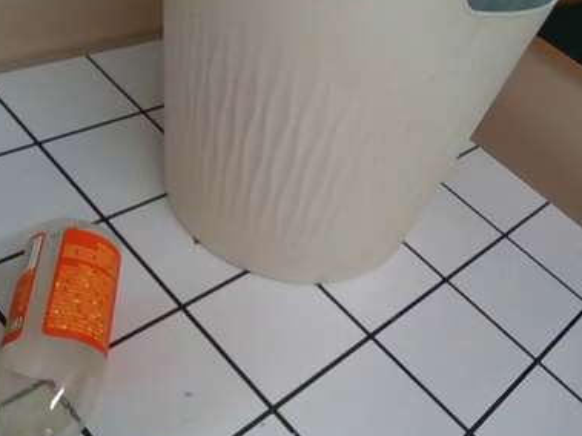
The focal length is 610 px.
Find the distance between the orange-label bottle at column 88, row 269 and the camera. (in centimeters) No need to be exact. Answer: about 36 cm
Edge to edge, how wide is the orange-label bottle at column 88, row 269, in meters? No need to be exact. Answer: about 0.04 m
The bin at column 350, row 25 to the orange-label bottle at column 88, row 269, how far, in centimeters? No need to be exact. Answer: about 21 cm
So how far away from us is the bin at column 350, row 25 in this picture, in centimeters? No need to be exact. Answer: about 31 cm
